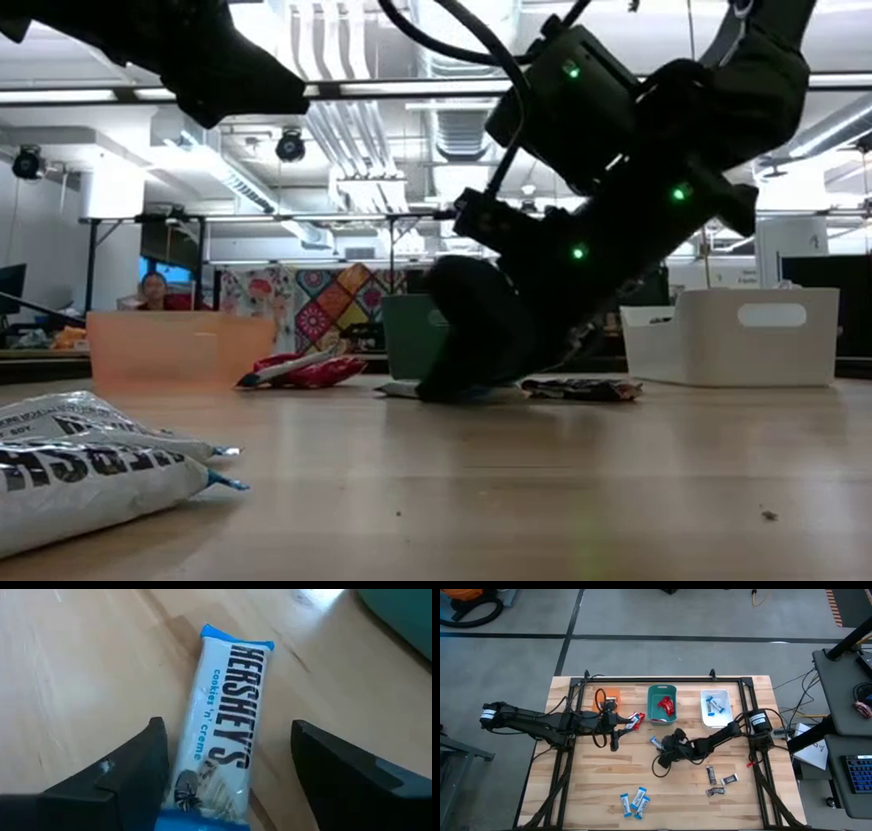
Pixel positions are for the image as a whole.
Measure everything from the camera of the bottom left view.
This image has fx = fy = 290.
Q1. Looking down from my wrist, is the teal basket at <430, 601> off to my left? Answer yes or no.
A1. No

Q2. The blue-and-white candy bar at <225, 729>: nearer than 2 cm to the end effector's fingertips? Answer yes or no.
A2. Yes

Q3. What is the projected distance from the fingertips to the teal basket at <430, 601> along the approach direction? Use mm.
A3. About 22 mm

